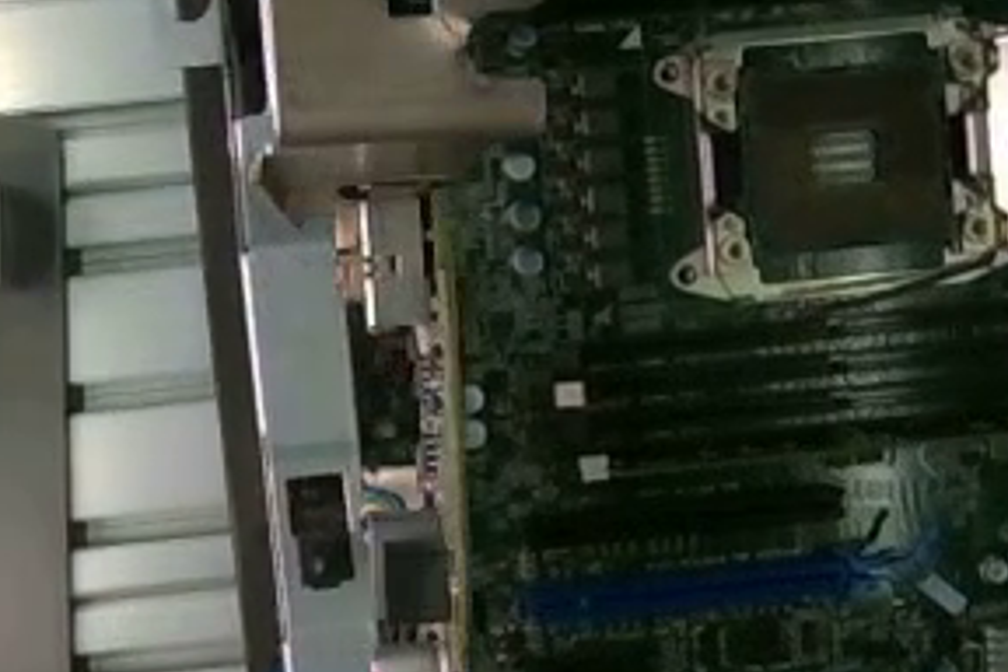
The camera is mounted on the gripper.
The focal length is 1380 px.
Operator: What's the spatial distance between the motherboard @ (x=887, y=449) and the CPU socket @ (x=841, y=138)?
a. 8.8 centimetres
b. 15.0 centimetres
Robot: a. 8.8 centimetres
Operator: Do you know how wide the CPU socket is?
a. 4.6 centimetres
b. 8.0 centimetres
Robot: b. 8.0 centimetres
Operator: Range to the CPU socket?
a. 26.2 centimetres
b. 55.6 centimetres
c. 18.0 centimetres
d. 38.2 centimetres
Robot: d. 38.2 centimetres
